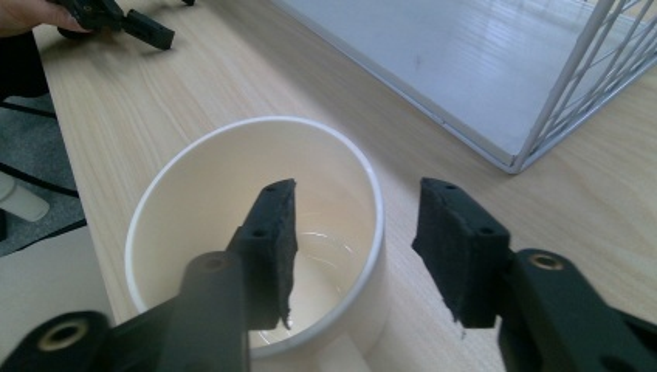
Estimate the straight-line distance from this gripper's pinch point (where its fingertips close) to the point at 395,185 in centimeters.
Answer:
10.1

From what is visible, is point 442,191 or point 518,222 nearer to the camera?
point 442,191

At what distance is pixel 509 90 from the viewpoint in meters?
0.214

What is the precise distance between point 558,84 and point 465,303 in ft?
0.371

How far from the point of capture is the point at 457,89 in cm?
22.2

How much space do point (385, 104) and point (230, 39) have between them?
17.9 centimetres

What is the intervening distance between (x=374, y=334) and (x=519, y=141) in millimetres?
134

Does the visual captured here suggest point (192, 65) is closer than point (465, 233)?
No

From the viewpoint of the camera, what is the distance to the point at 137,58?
330mm

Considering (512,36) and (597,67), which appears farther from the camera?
(512,36)

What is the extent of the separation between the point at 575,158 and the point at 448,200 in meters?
0.163

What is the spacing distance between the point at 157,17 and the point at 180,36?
59 millimetres

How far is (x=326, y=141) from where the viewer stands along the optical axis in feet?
0.421

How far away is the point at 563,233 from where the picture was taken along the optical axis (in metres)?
0.176

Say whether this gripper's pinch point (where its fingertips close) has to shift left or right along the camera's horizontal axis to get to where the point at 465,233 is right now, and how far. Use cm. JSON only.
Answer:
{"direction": "right", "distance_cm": 2.1}

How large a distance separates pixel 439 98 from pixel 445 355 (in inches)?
5.98

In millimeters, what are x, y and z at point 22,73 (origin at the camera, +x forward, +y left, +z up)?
(1113, 1015, 372)

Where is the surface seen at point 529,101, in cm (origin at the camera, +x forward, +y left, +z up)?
(20.7, -12.5, 5.2)

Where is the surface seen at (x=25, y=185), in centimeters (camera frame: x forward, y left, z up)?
(117.3, 106.0, 0.1)

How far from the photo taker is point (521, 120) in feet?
0.657

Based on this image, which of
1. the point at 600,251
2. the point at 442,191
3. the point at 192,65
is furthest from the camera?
the point at 192,65

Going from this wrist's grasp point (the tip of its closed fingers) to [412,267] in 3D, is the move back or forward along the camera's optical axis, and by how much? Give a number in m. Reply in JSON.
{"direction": "forward", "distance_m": 0.066}

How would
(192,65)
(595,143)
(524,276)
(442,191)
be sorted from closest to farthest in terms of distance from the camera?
(524,276)
(442,191)
(595,143)
(192,65)

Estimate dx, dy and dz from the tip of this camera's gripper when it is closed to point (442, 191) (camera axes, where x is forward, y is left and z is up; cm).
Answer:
(-2.1, -2.2, 0.5)

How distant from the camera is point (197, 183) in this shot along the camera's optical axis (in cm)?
13.6

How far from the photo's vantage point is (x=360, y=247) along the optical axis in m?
0.187

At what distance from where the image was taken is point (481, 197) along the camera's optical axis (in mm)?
194
